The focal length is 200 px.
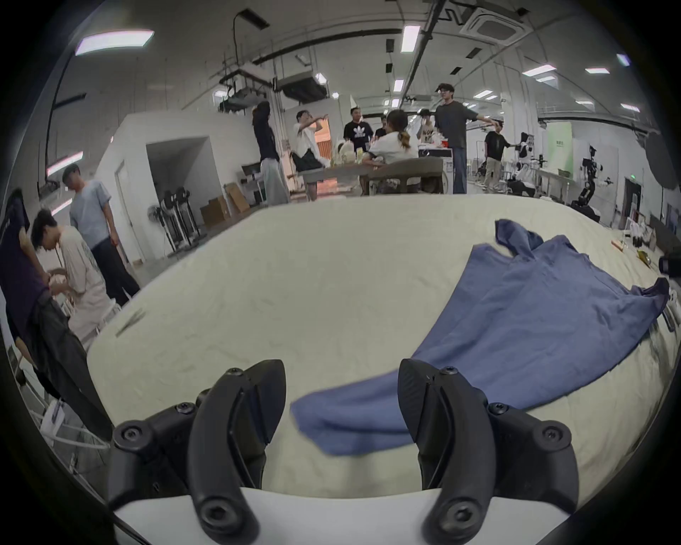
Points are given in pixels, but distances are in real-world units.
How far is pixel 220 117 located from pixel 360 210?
621.8 cm

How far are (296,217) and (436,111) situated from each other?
9.189 feet

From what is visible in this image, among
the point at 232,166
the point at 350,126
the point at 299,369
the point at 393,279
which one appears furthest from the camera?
the point at 232,166

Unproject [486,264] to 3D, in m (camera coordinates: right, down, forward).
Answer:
(0.279, -0.015, 0.321)

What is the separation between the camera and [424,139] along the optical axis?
292.2cm

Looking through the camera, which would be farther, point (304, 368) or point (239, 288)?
point (239, 288)

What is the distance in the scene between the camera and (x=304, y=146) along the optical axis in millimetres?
1928

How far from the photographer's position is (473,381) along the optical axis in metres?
0.158

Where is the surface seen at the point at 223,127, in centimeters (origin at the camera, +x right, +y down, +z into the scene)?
(-331.4, -411.5, 406.7)

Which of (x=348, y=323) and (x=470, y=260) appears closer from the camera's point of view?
(x=348, y=323)

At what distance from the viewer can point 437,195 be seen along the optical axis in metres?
0.877

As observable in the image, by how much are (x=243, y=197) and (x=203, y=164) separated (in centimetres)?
155.4

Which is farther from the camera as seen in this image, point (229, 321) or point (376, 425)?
point (229, 321)

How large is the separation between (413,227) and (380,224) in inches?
3.89

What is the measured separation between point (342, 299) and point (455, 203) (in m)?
0.706

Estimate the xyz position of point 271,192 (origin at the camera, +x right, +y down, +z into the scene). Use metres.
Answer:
(-0.849, -0.991, 2.250)

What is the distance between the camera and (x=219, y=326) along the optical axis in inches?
11.25

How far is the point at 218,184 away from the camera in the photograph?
14.369ft

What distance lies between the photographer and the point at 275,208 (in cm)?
107.3

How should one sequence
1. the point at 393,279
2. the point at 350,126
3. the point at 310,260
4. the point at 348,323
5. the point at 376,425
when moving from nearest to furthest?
the point at 376,425, the point at 348,323, the point at 393,279, the point at 310,260, the point at 350,126

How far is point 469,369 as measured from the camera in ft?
0.560

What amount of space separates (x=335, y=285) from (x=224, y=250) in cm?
47.1

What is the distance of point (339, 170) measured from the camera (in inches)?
71.63
